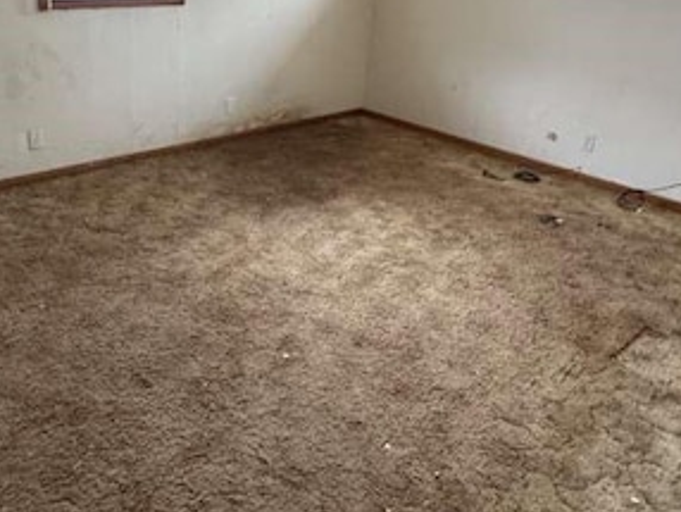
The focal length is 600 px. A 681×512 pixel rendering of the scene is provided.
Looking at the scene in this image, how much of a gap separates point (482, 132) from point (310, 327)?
109 inches

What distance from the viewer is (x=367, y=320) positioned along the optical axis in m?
2.55

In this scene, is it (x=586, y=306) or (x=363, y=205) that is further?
(x=363, y=205)

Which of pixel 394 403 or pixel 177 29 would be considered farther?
pixel 177 29

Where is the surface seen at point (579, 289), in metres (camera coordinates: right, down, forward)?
(1.04, 0.10, 2.98)

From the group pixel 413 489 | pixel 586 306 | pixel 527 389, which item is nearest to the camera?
pixel 413 489

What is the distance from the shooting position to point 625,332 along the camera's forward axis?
2.73 meters

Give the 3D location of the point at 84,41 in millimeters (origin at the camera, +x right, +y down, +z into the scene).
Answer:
(-1539, -1283, 3251)

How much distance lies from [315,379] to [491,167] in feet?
8.72

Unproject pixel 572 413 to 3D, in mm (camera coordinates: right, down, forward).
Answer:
(727, 473, 2252)

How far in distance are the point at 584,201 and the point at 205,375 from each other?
277 centimetres

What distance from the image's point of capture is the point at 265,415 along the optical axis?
2.02m

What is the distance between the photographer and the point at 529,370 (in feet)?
7.92

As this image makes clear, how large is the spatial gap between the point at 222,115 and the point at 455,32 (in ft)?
6.18

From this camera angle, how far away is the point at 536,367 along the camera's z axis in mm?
2431

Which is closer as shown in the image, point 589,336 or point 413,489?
point 413,489

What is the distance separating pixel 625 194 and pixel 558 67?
2.96 feet

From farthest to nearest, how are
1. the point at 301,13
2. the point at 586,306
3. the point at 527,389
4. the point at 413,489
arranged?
1. the point at 301,13
2. the point at 586,306
3. the point at 527,389
4. the point at 413,489

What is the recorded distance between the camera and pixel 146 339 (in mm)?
2255

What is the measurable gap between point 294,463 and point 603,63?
10.7 feet

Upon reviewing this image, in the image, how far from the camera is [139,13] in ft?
11.3

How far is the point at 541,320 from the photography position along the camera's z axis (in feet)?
8.90

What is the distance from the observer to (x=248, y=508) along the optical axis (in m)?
1.72
